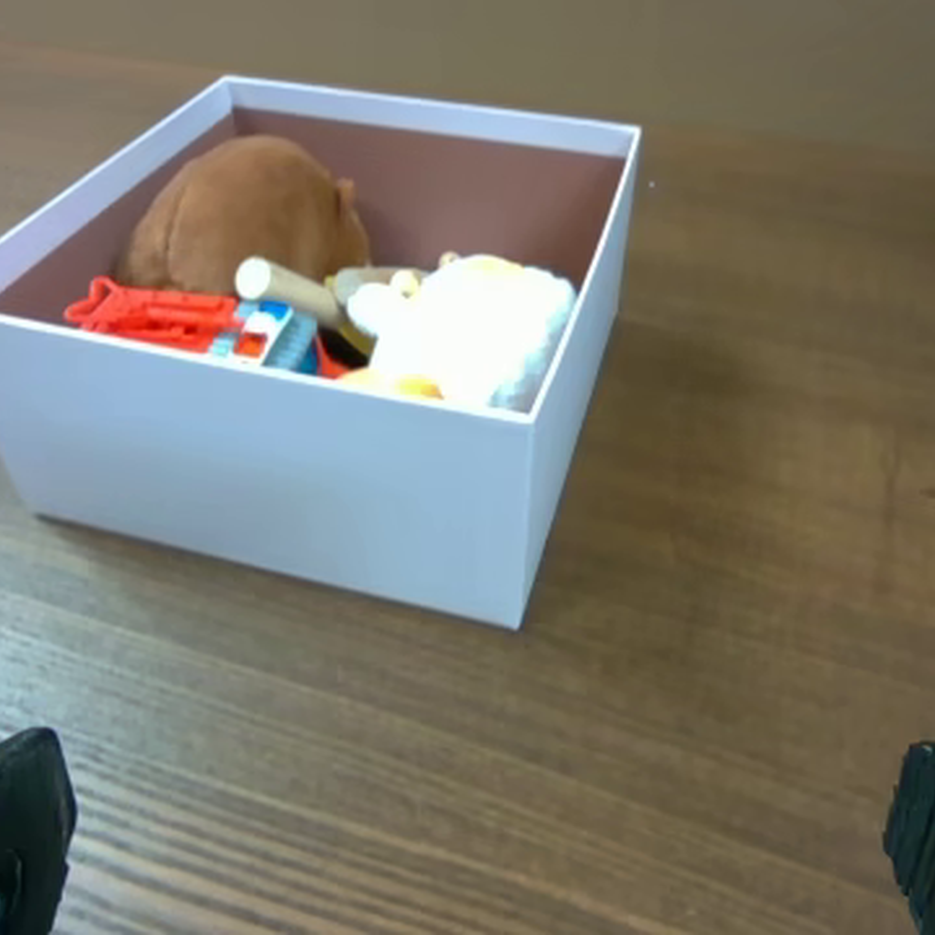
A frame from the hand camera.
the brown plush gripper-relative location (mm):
left: 95, up: 28, forward: 263
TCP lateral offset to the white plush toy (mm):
left: 12
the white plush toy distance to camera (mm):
285
